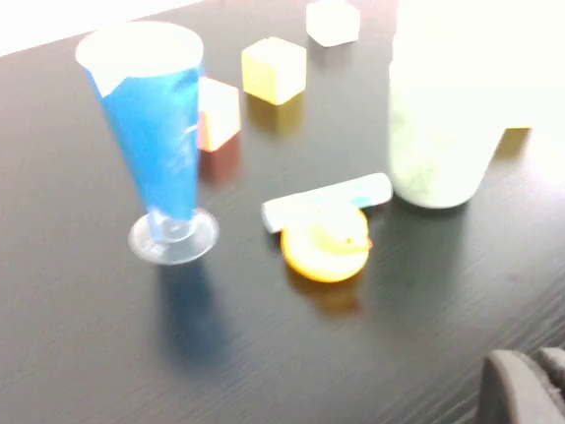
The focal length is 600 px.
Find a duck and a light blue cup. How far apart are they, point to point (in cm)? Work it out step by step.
Duck: at (326, 243), depth ≈ 32.1 cm
Light blue cup: at (143, 66), depth ≈ 25.8 cm
Offset across the image ≈ 11.1 cm
Depth offset = 32.1 - 25.8 = 6.3 cm
Total distance = sqrt(offset across the image^2 + depth offset^2) = sqrt(11.1^2 + 6.3^2) = 12.8 cm
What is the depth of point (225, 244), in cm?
35.8
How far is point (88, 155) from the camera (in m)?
0.418
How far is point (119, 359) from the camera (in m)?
0.294
